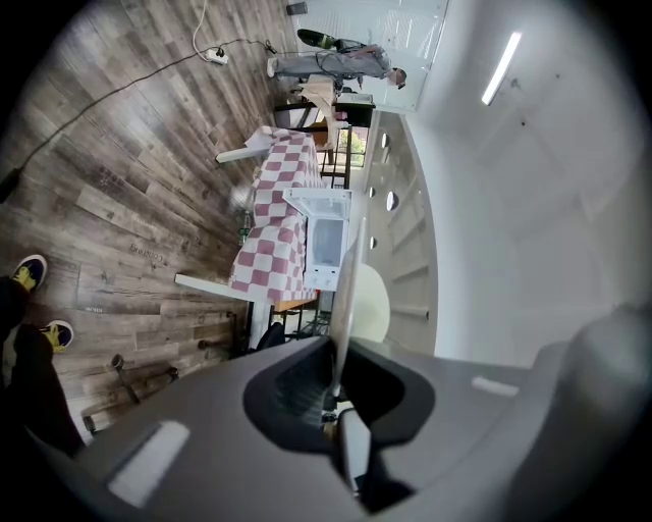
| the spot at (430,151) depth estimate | 7.0 feet |
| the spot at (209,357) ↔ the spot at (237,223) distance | 4.1 feet |
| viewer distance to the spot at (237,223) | 4.4 feet |
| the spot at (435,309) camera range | 5.4 feet |
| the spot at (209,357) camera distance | 3.3 feet |
